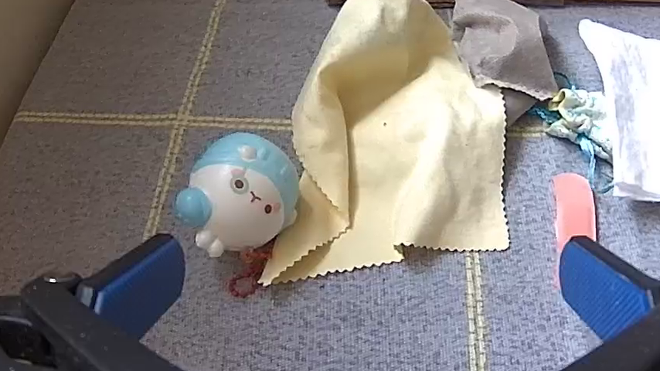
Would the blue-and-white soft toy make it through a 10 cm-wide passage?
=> Yes
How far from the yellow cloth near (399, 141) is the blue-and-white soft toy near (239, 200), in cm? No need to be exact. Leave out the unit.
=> 8
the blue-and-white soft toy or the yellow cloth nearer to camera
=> blue-and-white soft toy
